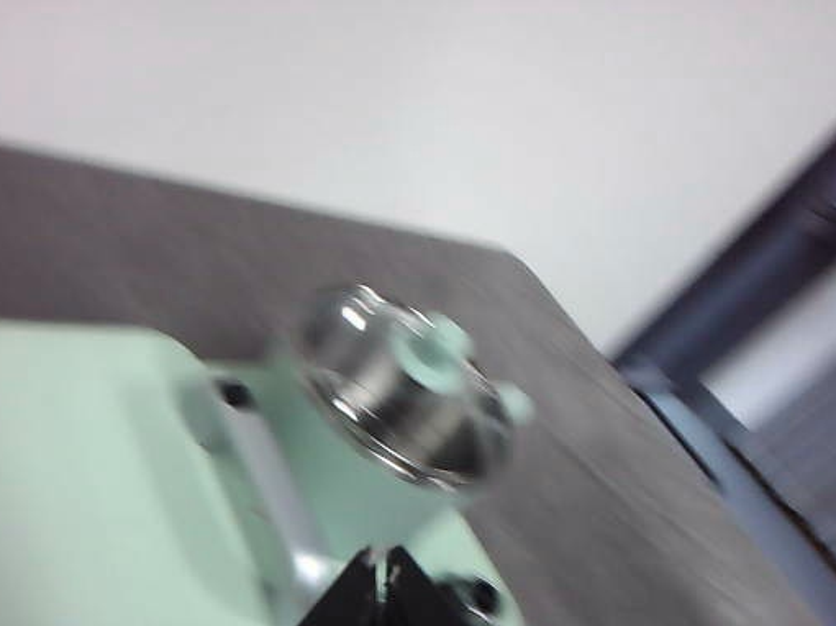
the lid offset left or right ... Right 0.4 centimeters
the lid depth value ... 44.7 centimeters
